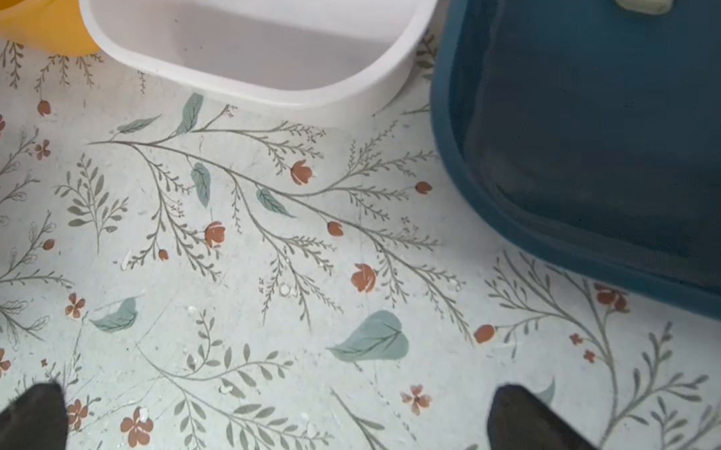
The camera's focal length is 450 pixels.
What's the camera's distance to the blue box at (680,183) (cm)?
20.3 centimetres
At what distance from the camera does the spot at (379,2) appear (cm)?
22.6 centimetres
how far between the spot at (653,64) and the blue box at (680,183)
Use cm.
4.8 centimetres
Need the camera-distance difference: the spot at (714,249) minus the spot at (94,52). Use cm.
-4.3 centimetres
